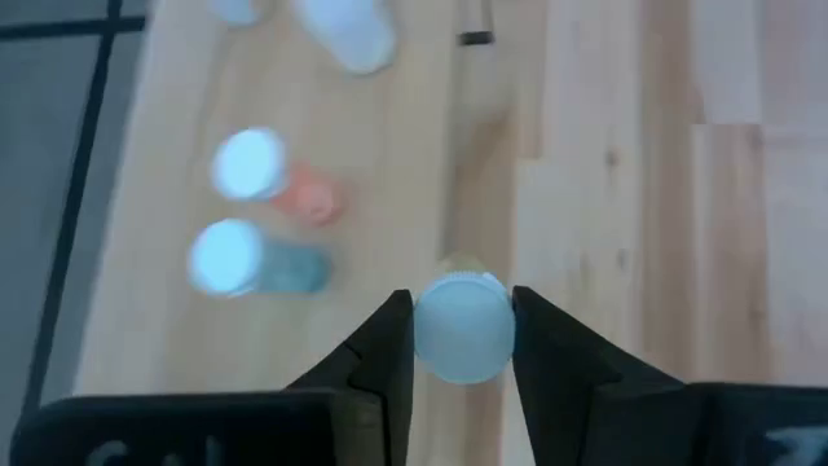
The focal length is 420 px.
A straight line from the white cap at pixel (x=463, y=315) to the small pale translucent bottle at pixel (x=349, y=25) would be 6.0 inches long.
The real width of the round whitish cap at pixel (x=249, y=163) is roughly 1.1 inches.
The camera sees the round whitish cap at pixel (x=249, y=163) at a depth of 6.0 inches.
